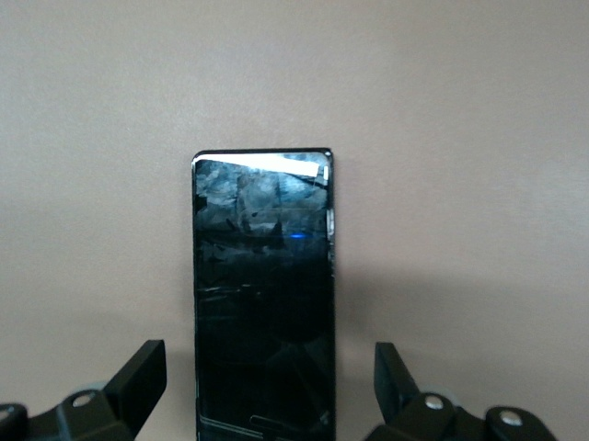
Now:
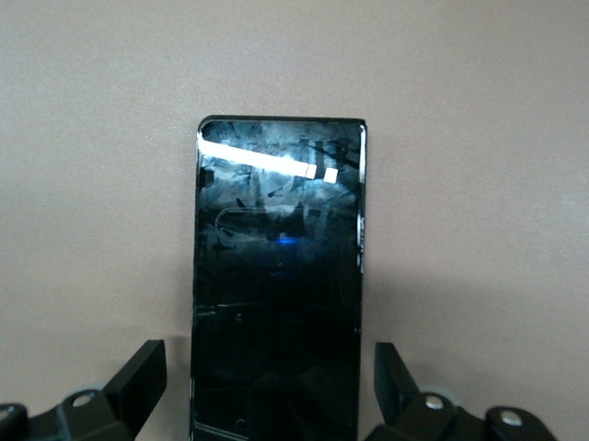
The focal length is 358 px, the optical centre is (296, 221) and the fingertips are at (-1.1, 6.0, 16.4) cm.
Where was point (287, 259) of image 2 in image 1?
[270, 268]
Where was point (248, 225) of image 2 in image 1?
[237, 241]
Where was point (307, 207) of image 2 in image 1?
[285, 223]
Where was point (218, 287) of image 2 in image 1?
[214, 293]
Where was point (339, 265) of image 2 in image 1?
[314, 271]
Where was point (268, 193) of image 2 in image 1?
[252, 213]
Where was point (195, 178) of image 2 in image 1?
[192, 203]
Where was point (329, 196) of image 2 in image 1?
[303, 213]
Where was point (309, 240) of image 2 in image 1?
[288, 251]
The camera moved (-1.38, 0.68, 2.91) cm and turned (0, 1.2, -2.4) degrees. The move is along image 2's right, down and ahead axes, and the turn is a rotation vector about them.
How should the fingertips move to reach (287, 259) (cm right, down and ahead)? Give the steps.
In image 1: (270, 268)
Lens distortion: small
Without the rotation = (270, 268) rotated by (0, -1.2, 2.4) degrees = (261, 267)
Parallax in x = 261 - 287 = -26 px
Pixels from centre = 261 - 296 = -35 px
Depth = (focal length · move right - pixels from centre · move ahead) / parallax = (358 · (-1.38) - (-35) · 2.91) / (-26) = (-494.04 - (-101.85)) / (-26) = -392.19 / (-26) = 15.1 cm
Right of the camera = (x - centre x) · depth / focal length = (287 - 296) · 15.1 / 358 = -0.4 cm
Down from the camera = (y - centre y) · depth / focal length = (259 - 221) · 15.1 / 358 = 1.6 cm
From the fingertips = (right, down, depth) - fingertips = (-0.4, 1.6, 15.1) - (-1.1, 6.0, 16.4) = (0.7, -4.4, -1.3) cm
Would the fingertips close on that exact spot? no
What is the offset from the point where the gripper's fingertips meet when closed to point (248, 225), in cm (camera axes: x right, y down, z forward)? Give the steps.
In image 1: (237, 241)
Lens distortion: small
Without the rotation = (237, 241) rotated by (0, -1.2, 2.4) degrees = (228, 238)
Parallax in x = 228 - 248 = -20 px
Pixels from centre = 228 - 296 = -68 px
Depth = (focal length · move right - pixels from centre · move ahead) / parallax = (358 · (-1.38) - (-68) · 2.91) / (-20) = (-494.04 - (-197.88)) / (-20) = -296.16 / (-20) = 14.8 cm
Right of the camera = (x - centre x) · depth / focal length = (248 - 296) · 14.8 / 358 = -2.0 cm
Down from the camera = (y - centre y) · depth / focal length = (225 - 221) · 14.8 / 358 = 0.2 cm
From the fingertips = (right, down, depth) - fingertips = (-2.0, 0.2, 14.8) - (-1.1, 6.0, 16.4) = (-0.9, -5.8, -1.6) cm
Would the fingertips close on that exact spot? no
